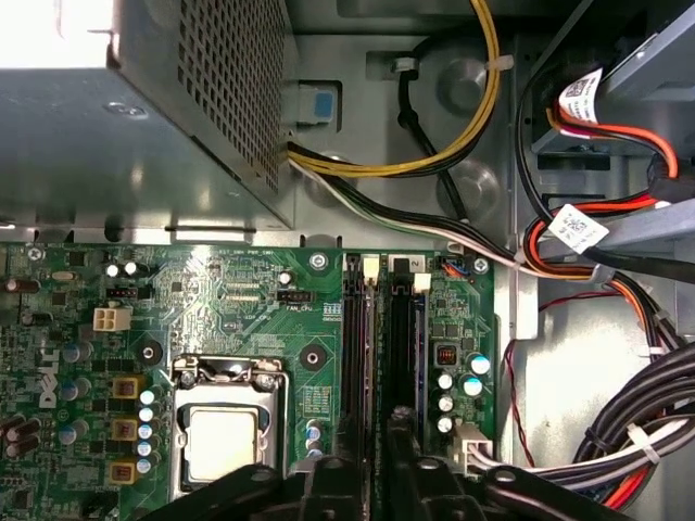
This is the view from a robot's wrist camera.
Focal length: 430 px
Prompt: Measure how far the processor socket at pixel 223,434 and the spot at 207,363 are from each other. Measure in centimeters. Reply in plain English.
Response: The distance from the processor socket at pixel 223,434 to the spot at 207,363 is 3.2 cm.

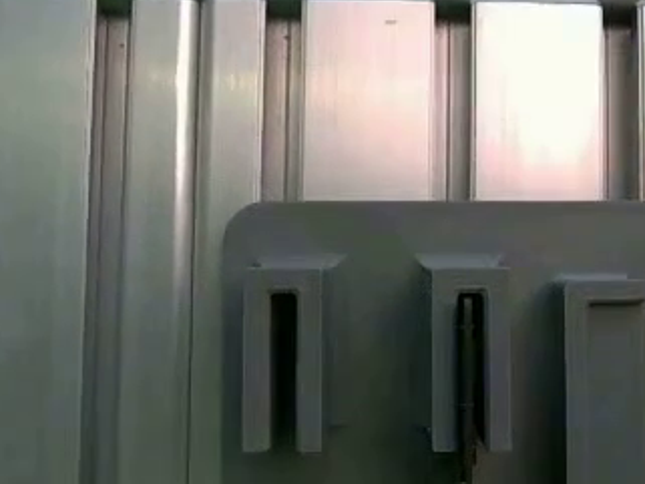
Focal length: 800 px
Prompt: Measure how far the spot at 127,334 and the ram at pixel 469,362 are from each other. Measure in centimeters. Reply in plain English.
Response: The distance from the spot at 127,334 to the ram at pixel 469,362 is 7.8 cm.

